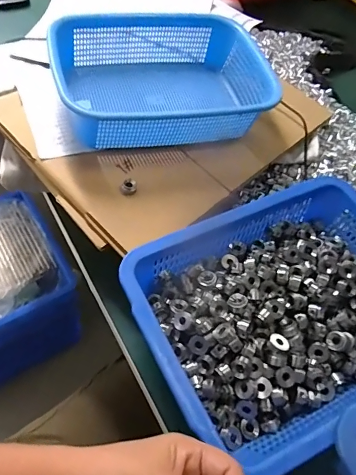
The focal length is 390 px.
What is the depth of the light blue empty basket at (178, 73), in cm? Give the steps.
Edges: (54, 83), (274, 73)
Real size ≈ 30.2 cm
Apparent size = √((274 - 54)² + (83 - 73)²) = 220 px
Distance from the camera = focal length · real size / apparent size = 390 · 30.2 / 220 = 53.5 cm
